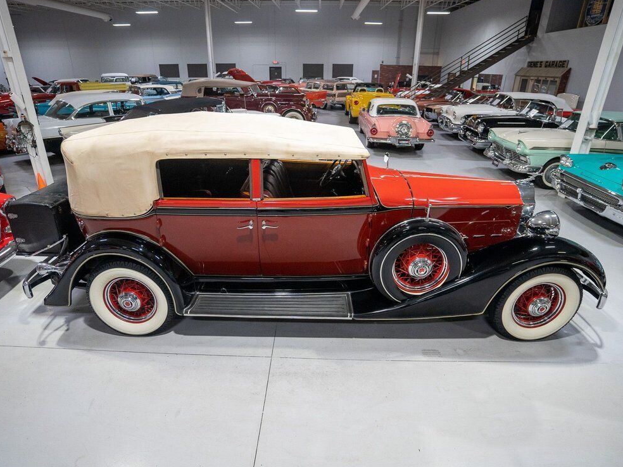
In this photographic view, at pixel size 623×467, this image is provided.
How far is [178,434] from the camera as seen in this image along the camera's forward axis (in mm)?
2322

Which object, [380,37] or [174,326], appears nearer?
[174,326]

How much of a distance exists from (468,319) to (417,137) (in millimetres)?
6721

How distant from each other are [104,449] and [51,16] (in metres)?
33.6

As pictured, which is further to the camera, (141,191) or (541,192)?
(541,192)

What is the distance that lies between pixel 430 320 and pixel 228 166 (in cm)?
232

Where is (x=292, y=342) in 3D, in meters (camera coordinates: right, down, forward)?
(-0.17, 0.93, 3.11)

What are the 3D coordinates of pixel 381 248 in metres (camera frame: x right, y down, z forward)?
(0.55, 0.12, 2.83)

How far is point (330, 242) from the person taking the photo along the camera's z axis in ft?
9.71

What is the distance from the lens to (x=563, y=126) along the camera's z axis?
7746mm

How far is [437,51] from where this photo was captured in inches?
1043

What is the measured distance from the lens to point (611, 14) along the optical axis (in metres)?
5.85

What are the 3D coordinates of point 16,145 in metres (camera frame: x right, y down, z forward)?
(-6.20, -1.84, 7.47)

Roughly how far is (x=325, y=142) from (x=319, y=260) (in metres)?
0.97

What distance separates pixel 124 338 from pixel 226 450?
1.50 meters

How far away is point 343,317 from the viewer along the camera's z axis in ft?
9.15

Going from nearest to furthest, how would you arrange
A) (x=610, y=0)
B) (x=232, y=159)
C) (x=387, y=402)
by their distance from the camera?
(x=387, y=402) → (x=232, y=159) → (x=610, y=0)

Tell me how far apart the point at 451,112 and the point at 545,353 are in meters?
9.92

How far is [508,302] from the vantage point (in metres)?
2.95

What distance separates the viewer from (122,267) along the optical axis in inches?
113

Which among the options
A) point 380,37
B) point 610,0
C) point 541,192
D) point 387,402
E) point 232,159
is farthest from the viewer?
point 380,37

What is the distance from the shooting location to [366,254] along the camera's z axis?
121 inches
